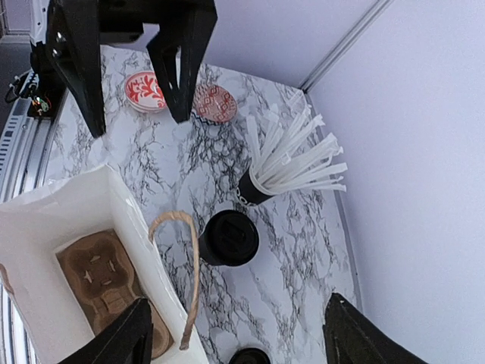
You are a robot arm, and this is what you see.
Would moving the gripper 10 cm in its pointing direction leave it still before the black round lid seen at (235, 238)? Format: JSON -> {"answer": true}
